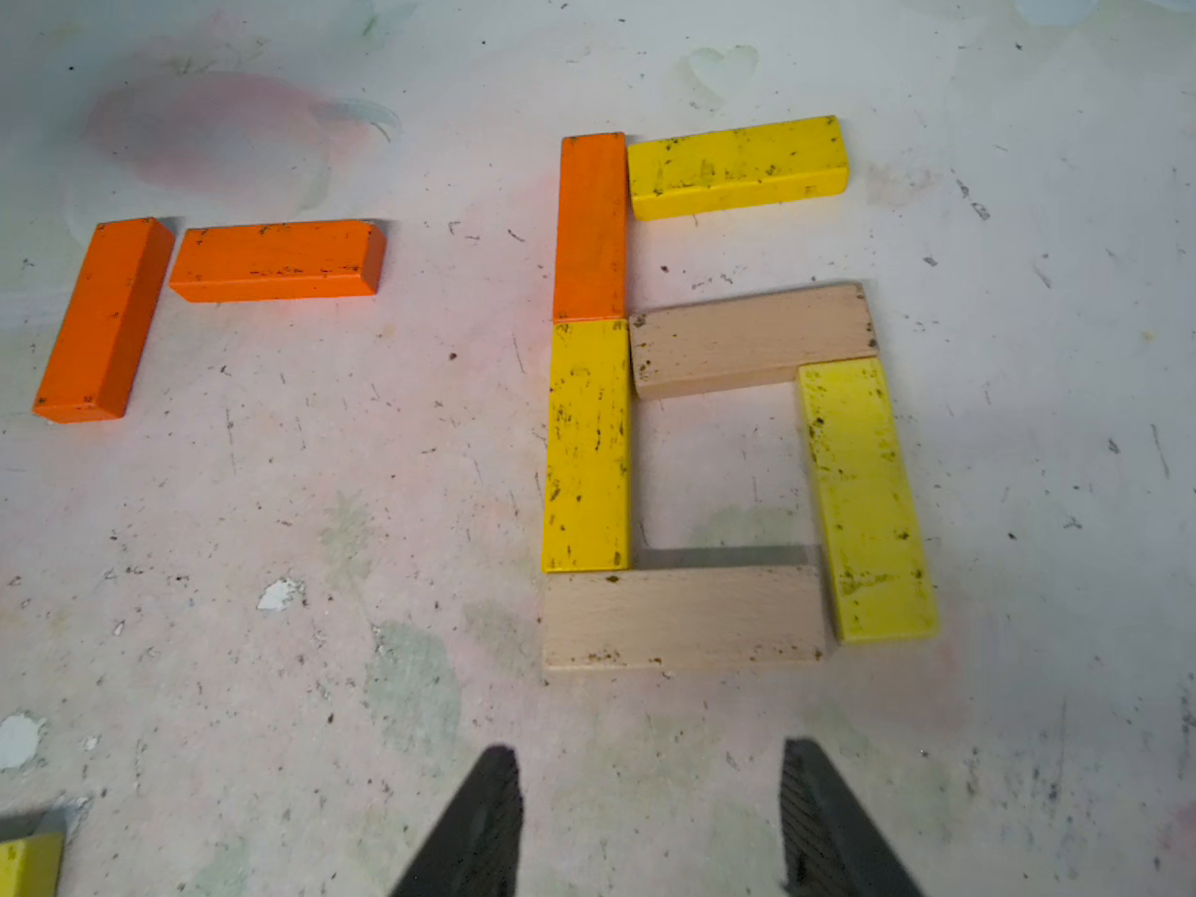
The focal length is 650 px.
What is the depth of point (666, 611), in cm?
20.9
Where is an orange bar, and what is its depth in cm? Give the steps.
Pixel: (314, 257)
Endpoints: (176, 265), (382, 257)
Size in pixels = √((382 − 176)² + (265 − 257)²) = 206 px
True size ≈ 9.3 cm
Depth = focal length × true size / size in pixels = 650 × 9.3 / 206 = 29.3 cm
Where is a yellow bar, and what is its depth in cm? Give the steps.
Pixel: (857, 465)
Endpoints: (819, 510), (911, 491)
Size in pixels = √((911 − 819)² + (510 − 491)²) = 94 px
True size ≈ 3.1 cm
Depth = focal length × true size / size in pixels = 650 × 3.1 / 94 = 21.4 cm
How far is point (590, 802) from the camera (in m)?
0.203
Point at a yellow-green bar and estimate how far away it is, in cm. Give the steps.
Pixel: (589, 390)
Endpoints: (586, 570), (588, 321)
Size in pixels = √((588 − 586)² + (570 − 321)²) = 249 px
True size ≈ 8.8 cm
Depth = focal length × true size / size in pixels = 650 × 8.8 / 249 = 23.0 cm
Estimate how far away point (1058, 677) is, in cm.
20.3
